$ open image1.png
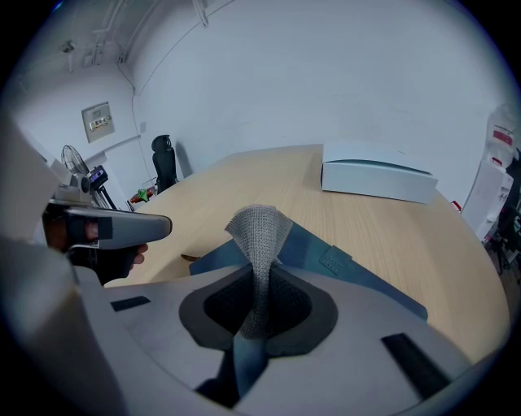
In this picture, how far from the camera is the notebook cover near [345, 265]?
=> 9.2 centimetres
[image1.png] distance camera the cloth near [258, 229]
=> 10.2 centimetres
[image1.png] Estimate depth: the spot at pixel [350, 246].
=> 12.9 centimetres
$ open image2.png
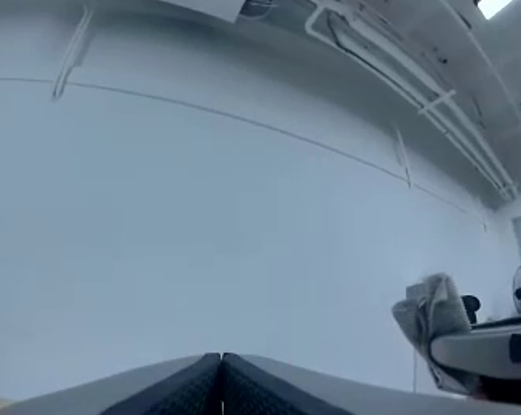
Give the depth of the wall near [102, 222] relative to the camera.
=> 80.8 centimetres
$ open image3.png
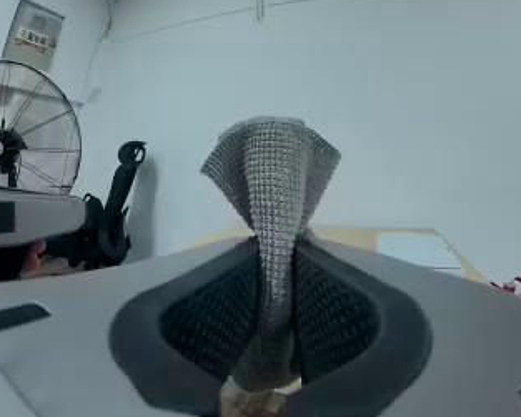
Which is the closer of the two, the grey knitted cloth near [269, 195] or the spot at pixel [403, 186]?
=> The grey knitted cloth near [269, 195]
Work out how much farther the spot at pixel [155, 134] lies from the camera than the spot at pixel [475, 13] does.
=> 98.6 centimetres
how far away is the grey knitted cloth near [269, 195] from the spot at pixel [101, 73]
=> 277.6 centimetres
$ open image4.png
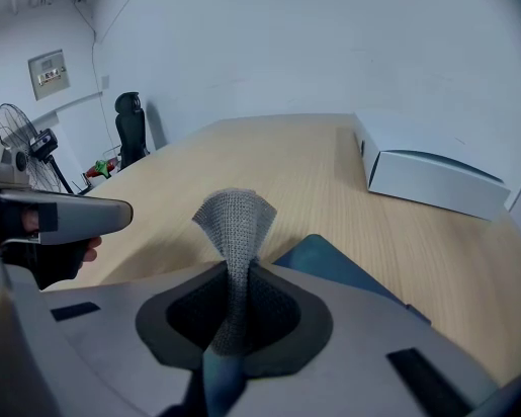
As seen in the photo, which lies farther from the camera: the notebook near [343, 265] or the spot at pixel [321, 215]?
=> The spot at pixel [321, 215]
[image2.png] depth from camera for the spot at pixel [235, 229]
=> 107.2 centimetres
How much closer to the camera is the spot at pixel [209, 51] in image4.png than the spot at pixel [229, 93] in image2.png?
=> 81.4 centimetres
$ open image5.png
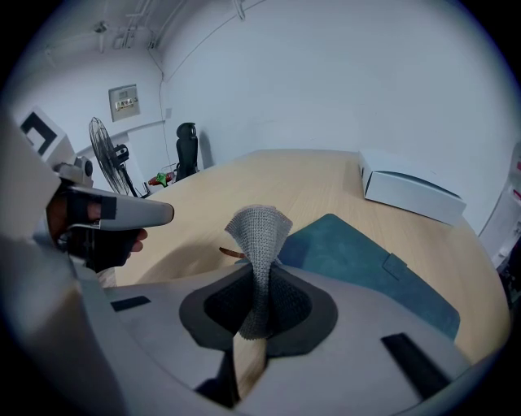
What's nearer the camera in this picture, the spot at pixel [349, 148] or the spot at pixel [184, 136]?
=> The spot at pixel [349, 148]
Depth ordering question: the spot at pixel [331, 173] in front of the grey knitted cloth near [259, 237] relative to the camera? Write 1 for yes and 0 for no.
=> 0
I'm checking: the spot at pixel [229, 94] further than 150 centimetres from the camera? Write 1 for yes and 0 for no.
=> 0
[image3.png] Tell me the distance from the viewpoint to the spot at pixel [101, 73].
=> 201.5 centimetres
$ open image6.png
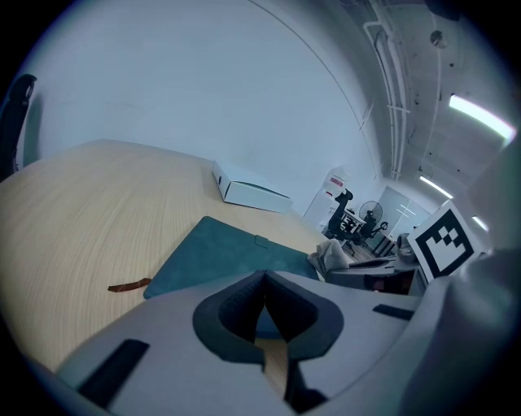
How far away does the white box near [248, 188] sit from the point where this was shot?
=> 32.7 centimetres
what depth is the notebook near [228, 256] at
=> 15.2 centimetres
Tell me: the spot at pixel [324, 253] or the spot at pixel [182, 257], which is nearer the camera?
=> The spot at pixel [182, 257]
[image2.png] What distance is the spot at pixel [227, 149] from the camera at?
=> 122.8 centimetres
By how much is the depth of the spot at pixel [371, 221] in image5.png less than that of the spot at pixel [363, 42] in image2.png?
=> 140.0 centimetres
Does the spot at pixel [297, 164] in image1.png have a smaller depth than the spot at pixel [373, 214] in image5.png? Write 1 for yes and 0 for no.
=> 0
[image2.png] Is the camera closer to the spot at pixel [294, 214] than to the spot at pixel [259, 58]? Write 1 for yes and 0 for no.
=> 1
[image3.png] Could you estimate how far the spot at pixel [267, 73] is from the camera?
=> 139.4 centimetres
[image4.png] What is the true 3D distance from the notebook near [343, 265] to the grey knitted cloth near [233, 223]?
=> 8.8 centimetres
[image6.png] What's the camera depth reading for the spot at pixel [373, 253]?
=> 303.0 centimetres
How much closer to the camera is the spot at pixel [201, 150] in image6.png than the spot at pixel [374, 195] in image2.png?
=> 94.5 centimetres
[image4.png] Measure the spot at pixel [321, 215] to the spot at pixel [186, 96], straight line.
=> 121.3 centimetres
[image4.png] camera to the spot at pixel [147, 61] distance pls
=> 71.2 centimetres
